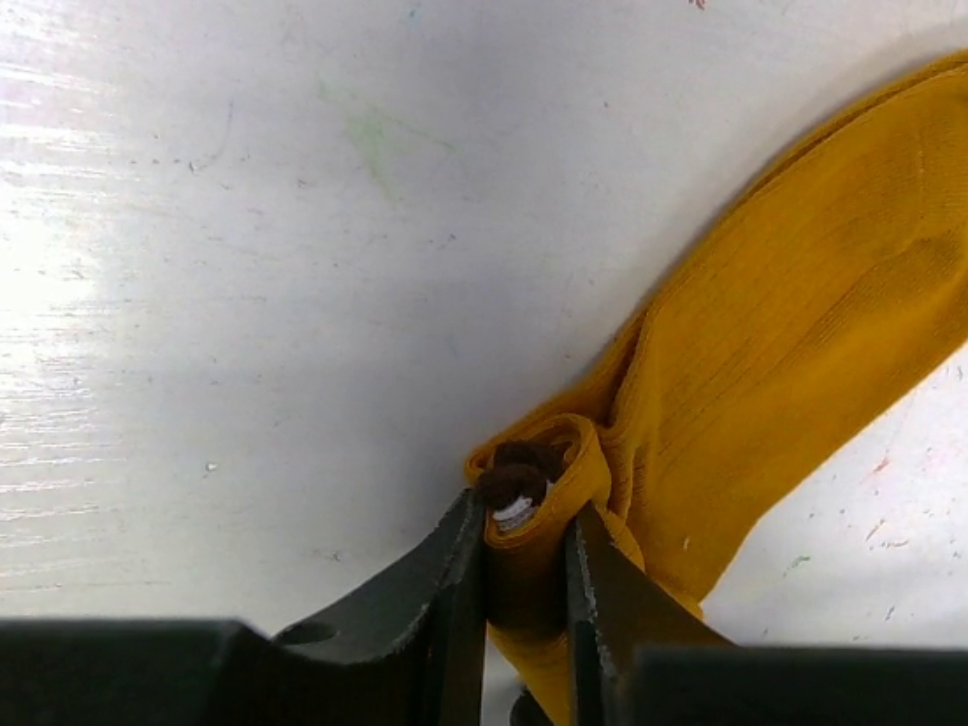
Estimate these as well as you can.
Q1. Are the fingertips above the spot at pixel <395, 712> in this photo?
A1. Yes.

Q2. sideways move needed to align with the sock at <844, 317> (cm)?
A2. 7.4 centimeters to the right.

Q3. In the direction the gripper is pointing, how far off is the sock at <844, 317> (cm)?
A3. 4.6 centimeters.

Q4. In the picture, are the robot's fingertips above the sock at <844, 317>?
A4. No.

